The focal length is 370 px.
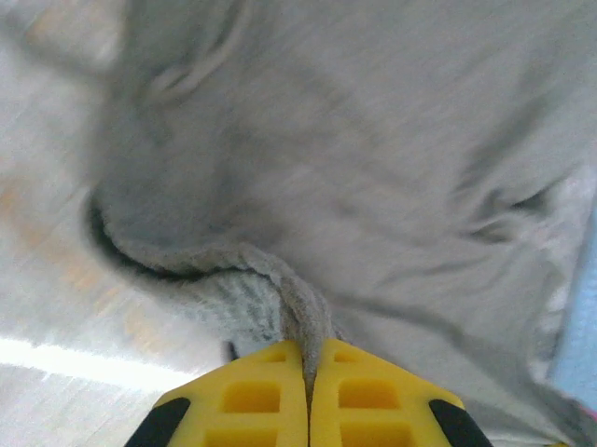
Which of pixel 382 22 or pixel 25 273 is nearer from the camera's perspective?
pixel 25 273

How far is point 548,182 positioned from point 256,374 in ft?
1.295

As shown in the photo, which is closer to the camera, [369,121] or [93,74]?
[93,74]

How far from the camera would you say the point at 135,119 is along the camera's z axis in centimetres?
16.3

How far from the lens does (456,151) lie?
290mm

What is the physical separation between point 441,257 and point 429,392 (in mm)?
261

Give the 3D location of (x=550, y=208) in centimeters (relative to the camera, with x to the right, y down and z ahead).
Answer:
(26.1, -1.7, 38.1)

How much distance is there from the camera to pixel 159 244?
180 millimetres

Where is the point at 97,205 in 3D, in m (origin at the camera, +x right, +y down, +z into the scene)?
(-0.091, -0.008, 0.161)

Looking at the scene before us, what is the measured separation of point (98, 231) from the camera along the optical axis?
0.537 ft

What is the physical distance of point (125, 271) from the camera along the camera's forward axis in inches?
6.83

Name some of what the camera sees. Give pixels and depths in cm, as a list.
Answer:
- grey-olive garment (373, 140): 24.3 cm

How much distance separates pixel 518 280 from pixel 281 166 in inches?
12.49

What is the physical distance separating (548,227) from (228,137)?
14.83 inches

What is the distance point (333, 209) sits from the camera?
0.239 meters

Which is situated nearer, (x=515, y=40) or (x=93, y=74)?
(x=93, y=74)

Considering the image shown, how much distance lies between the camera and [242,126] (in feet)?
0.643

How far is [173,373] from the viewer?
199 millimetres
